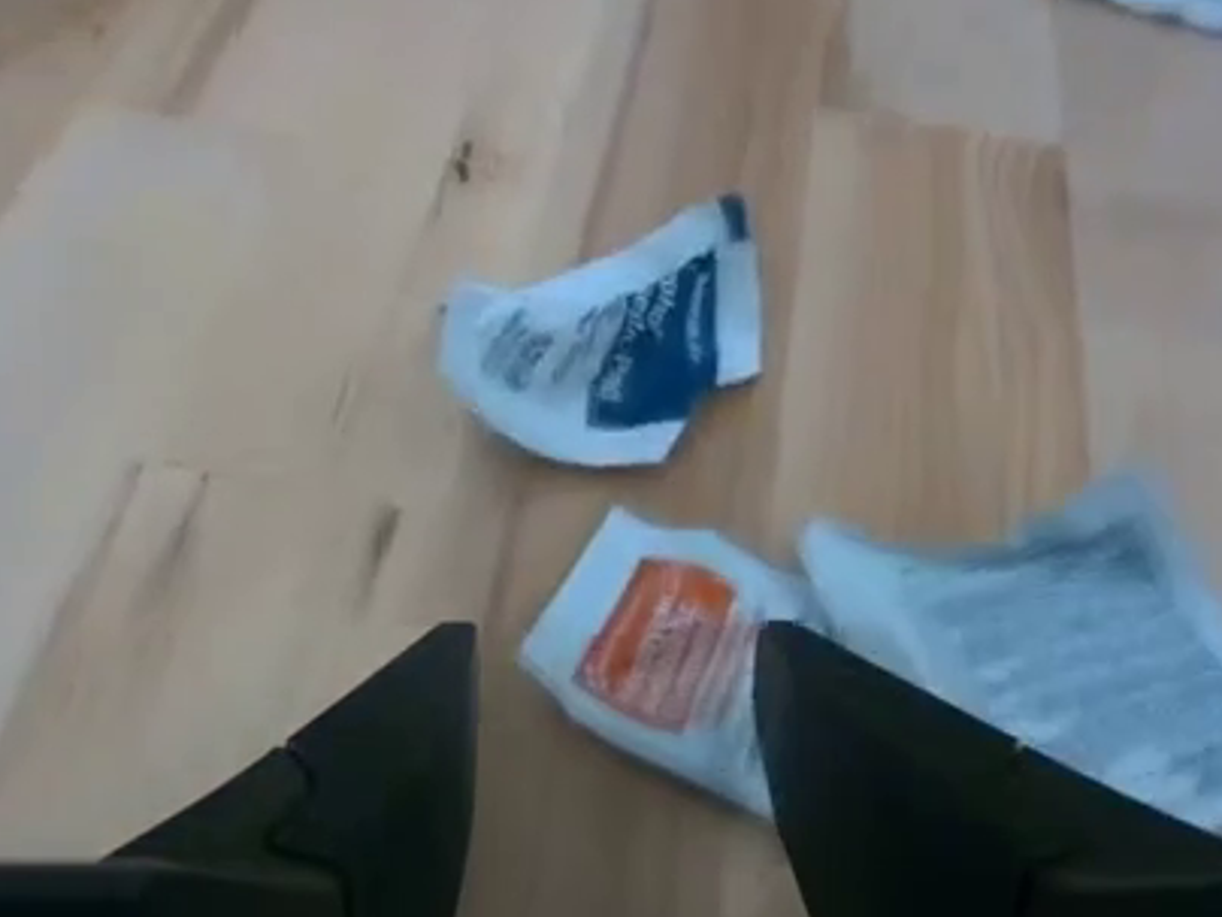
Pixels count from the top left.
Prompt: Up or down: where is the orange-printed packet @ [654, 643] in the image relative to the blue-printed packet @ [606, 331]?
[1] up
[2] down
Response: 2

Prompt: Is the blue-printed packet @ [606, 331] too wide for fingers limited to a 8.4 cm opening?
[1] No
[2] Yes
Response: 1

